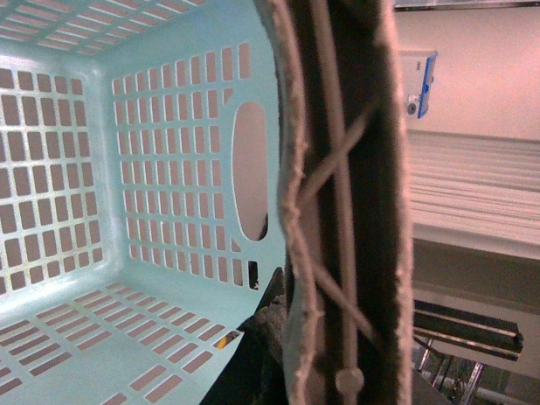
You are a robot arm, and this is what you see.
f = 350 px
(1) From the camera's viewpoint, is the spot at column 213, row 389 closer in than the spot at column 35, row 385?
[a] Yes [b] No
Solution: [a]
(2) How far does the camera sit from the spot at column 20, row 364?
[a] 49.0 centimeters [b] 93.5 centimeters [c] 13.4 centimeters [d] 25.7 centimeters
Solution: [d]
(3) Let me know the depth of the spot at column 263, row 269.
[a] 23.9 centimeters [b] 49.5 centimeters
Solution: [a]
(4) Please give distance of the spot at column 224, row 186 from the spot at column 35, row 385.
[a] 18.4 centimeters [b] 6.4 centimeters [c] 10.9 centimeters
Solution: [a]
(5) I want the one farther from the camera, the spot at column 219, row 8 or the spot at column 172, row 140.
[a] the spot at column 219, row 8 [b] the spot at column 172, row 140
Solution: [b]
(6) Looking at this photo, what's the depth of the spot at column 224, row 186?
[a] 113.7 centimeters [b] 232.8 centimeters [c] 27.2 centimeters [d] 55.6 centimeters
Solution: [c]
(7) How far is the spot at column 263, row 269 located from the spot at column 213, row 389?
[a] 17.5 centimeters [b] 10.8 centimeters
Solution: [a]
